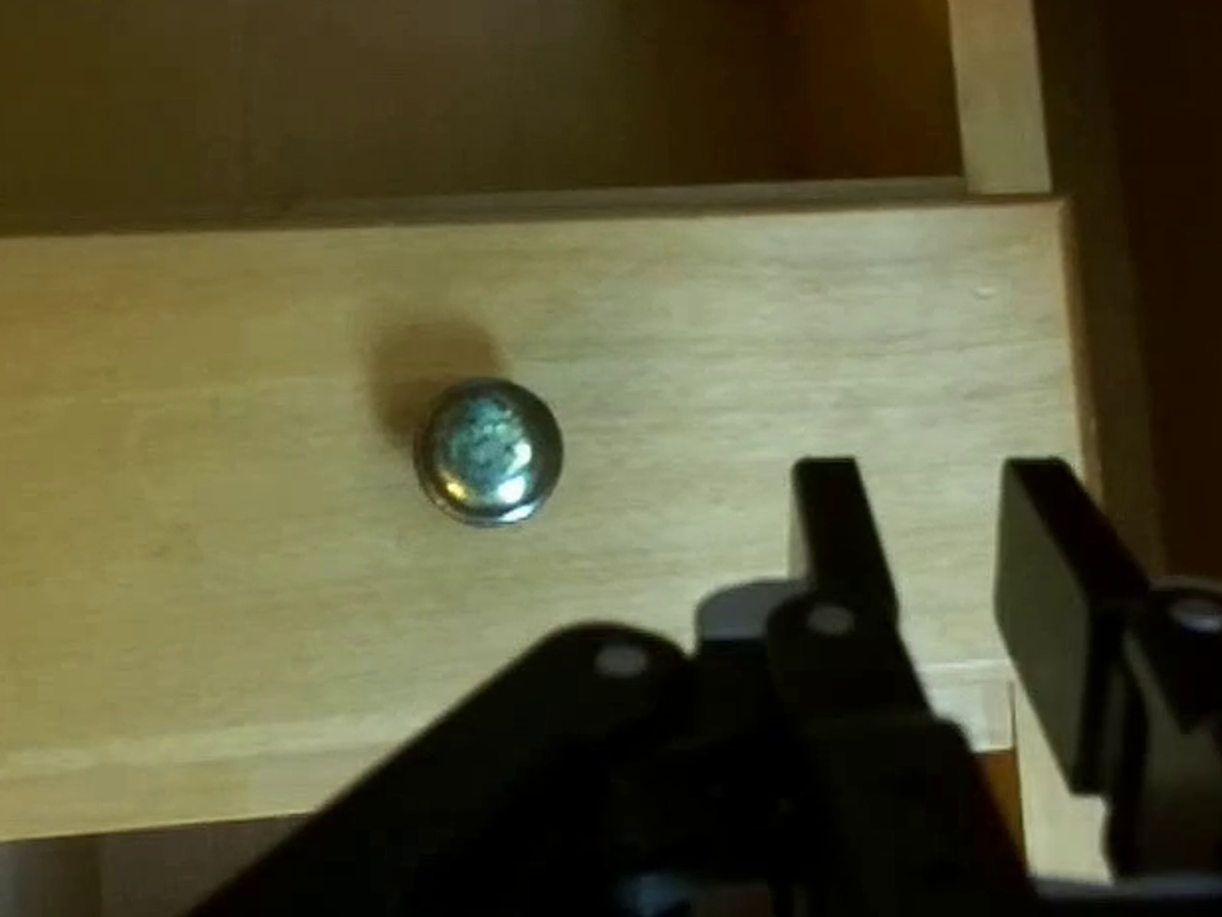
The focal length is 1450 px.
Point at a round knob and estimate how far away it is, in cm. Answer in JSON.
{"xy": [488, 453], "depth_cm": 22.5}
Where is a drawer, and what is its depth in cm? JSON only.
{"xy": [254, 511], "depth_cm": 23.5}
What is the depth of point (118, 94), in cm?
40.1
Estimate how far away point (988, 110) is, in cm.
27.8
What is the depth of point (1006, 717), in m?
0.27
